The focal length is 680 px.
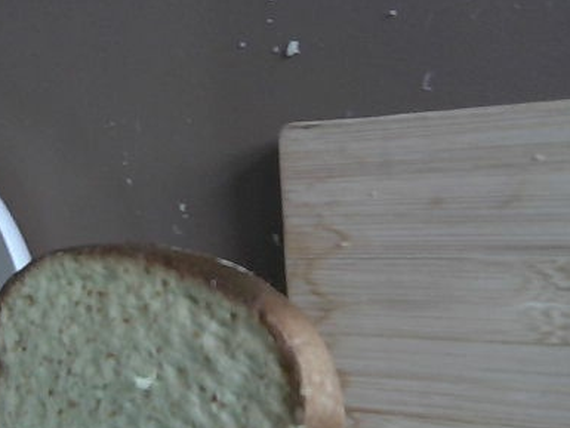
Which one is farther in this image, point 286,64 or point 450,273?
point 286,64

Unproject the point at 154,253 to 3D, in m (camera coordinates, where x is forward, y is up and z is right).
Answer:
(0.148, -0.009, -0.028)

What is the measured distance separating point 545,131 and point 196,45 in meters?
0.117

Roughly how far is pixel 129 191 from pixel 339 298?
91 millimetres

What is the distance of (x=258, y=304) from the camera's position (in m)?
0.138

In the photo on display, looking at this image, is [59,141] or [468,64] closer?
[468,64]

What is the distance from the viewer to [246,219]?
23.2cm

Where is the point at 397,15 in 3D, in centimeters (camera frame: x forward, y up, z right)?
(21.7, 6.1, 3.4)

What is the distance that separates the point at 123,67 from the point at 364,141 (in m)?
0.099

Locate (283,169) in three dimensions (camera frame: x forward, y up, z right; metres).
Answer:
(0.210, 0.013, -0.001)

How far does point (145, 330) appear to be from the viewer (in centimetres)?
14.6

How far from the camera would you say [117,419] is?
0.493 feet

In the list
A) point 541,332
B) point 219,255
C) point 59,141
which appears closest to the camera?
point 541,332

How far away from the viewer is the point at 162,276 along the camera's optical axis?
0.145 meters

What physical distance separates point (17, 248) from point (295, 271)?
0.110 m

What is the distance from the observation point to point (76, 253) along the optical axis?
6.08 inches

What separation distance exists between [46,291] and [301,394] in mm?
68

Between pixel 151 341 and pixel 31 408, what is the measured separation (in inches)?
1.65

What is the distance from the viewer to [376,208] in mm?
201

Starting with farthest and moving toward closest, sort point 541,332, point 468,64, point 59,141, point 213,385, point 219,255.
1. point 59,141
2. point 219,255
3. point 468,64
4. point 541,332
5. point 213,385

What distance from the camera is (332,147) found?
0.205 metres

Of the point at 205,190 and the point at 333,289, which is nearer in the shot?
the point at 333,289

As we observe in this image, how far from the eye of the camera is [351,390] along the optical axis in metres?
0.201
